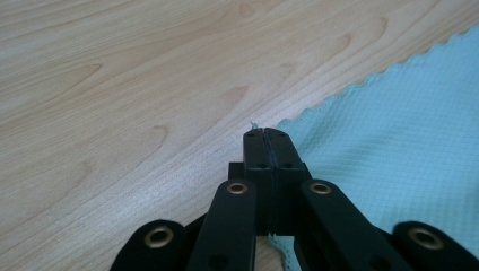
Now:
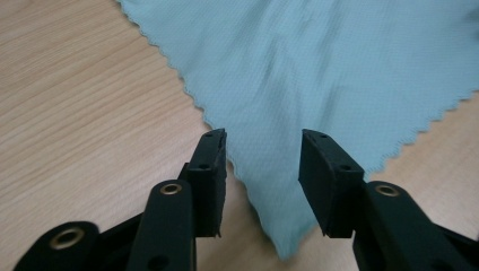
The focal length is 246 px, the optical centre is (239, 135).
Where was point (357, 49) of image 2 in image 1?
out of view
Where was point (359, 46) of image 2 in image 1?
out of view
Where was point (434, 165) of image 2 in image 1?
out of view
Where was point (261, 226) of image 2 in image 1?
out of view
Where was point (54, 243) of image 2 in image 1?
on the gripper
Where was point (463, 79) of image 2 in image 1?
out of view
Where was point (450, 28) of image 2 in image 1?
out of view
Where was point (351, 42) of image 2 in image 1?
out of view
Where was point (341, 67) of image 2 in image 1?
out of view
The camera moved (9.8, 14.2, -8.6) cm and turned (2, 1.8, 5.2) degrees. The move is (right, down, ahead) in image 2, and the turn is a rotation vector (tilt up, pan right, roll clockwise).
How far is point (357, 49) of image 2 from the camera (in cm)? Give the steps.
In image 1: out of view, so can't triangulate
Estimated depth ≈ 17.5 cm
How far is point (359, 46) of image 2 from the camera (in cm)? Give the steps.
In image 1: out of view, so can't triangulate
Estimated depth ≈ 17.6 cm
